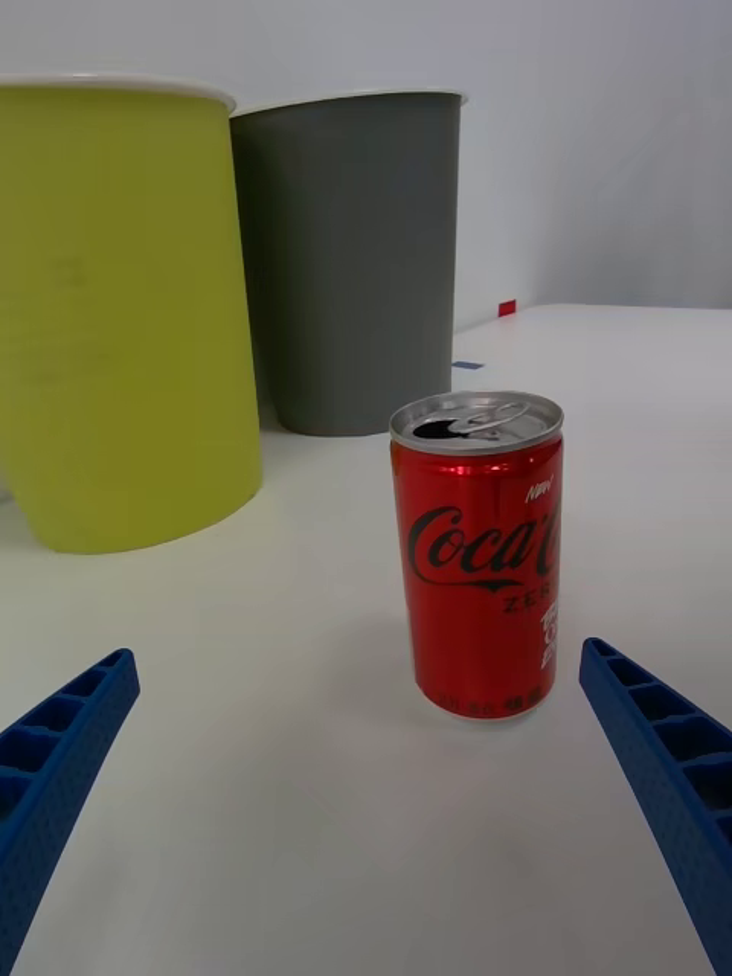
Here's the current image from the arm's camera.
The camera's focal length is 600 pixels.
<question>I'd like the distance from the camera to the can at (478,565). Reply in plain English.</question>
<answer>Seen from the camera, the can at (478,565) lies at a depth of 175 millimeters.</answer>
<question>width check, the can at (478,565) vs 94 millimeters: is it wider
Reply YES or NO.</question>
<answer>NO.</answer>
<question>In the real world, how long is the can at (478,565)? Reply in plain English.</question>
<answer>Based on the photo, the length of the can at (478,565) is estimated at 109 millimeters.</answer>
